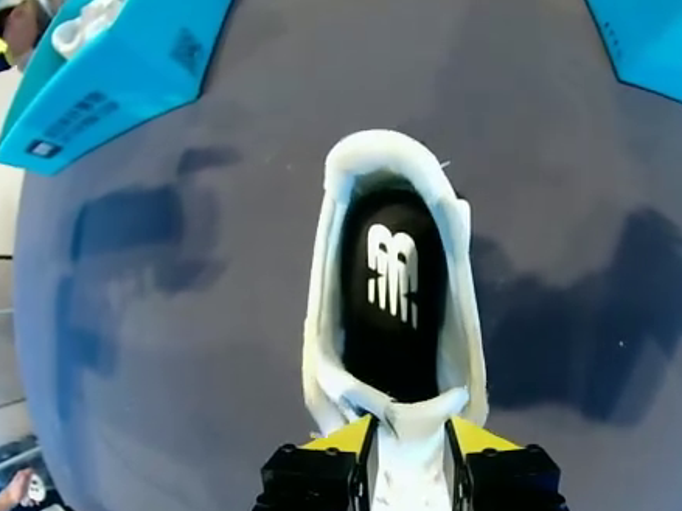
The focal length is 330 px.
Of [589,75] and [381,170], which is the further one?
[589,75]

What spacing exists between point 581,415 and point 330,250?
0.229 meters

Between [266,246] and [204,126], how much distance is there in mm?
145

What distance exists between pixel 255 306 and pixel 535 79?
297 millimetres

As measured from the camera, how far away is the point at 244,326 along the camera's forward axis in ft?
0.836

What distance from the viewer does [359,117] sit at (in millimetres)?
245

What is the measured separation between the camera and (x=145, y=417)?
28.5 centimetres

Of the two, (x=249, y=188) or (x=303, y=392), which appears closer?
(x=303, y=392)

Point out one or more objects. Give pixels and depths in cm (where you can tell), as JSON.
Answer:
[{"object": "black insole", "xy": [393, 289], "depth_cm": 18.6}, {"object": "white tongue", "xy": [406, 500]}]

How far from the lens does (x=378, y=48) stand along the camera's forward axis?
248 millimetres

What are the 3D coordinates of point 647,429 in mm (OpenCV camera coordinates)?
(262, 148, 159)

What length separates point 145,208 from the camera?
0.296m

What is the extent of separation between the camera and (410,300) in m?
0.183

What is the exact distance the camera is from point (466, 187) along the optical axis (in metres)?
0.220

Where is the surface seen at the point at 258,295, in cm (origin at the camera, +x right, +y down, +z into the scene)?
(-6.6, 3.0, 25.3)

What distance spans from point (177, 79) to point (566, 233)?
0.368 metres

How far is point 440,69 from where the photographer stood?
233 millimetres
